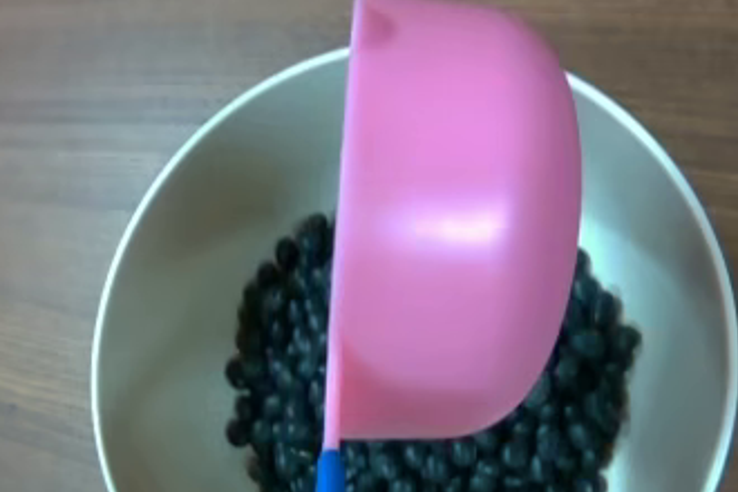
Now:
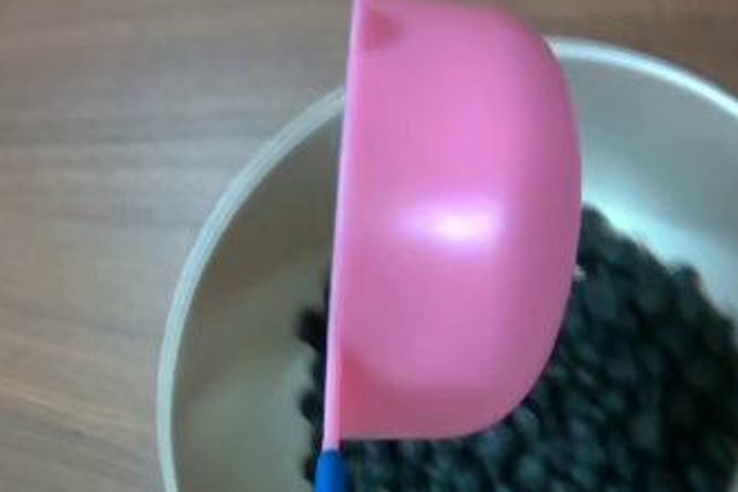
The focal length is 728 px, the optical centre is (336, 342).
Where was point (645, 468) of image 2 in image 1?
[535, 428]
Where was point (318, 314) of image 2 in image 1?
[255, 291]
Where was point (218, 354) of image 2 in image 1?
[146, 321]
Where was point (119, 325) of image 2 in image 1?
[56, 302]
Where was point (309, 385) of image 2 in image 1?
[235, 354]
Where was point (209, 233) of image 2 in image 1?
[139, 206]
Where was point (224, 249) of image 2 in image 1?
[154, 221]
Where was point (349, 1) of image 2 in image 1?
out of view
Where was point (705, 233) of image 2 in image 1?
[591, 217]
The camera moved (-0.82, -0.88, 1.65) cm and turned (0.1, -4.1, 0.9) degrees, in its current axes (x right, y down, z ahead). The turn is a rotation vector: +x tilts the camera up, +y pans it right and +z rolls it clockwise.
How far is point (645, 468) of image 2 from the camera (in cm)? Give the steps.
Match in image 1: (535, 428)
Lens distortion: small
With the camera's turn undone = (535, 428) rotated by (-0.1, 4.1, -0.9) degrees = (594, 428)
Parallax in x = 594 - 645 = -51 px
Pixels from centre = 594 - 336 = 258 px
Depth = (focal length * move right - pixels from centre * move ahead) / parallax = (728 * (-0.82) - 258 * 1.65) / (-51) = (-596.96 - 425.7) / (-51) = -1022.66 / (-51) = 20.1 cm
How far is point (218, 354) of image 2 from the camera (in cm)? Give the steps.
Match in image 1: (146, 321)
Lens distortion: small
With the camera's turn undone = (146, 321) rotated by (-0.1, 4.1, -0.9) degrees = (200, 325)
Parallax in y = 325 - 354 = -29 px
Pixels from centre = 325 - 342 = -17 px
Depth = (focal length * move down - pixels from centre * move ahead) / parallax = (728 * (-0.88) - (-17) * 1.65) / (-29) = (-640.64 - (-28.05)) / (-29) = -612.59 / (-29) = 21.1 cm
